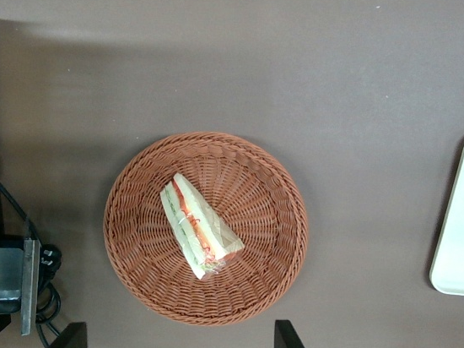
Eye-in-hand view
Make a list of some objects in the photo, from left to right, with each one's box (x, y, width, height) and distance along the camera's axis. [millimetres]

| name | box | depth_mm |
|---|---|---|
| brown wicker basket | [104, 133, 204, 192] | 491 |
| wrapped sandwich | [160, 173, 85, 107] | 406 |

